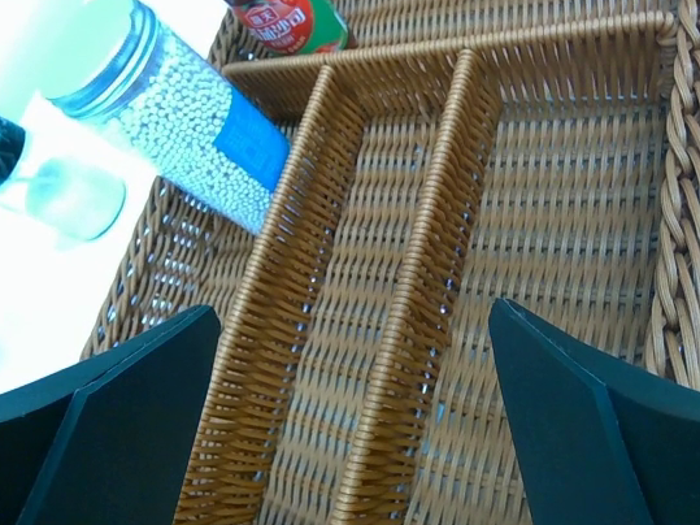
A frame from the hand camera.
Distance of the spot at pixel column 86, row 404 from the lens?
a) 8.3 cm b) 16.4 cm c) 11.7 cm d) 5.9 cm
a
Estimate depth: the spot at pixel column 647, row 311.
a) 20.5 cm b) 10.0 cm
a
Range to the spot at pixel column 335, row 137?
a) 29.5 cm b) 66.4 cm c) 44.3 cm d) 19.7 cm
a
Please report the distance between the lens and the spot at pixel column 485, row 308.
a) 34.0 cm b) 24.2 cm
b
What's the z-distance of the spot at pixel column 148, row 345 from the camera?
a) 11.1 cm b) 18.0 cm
a
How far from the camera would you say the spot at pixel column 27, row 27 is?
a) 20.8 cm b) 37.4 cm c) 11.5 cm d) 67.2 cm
d
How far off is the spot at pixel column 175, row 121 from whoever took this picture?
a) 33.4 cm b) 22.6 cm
b
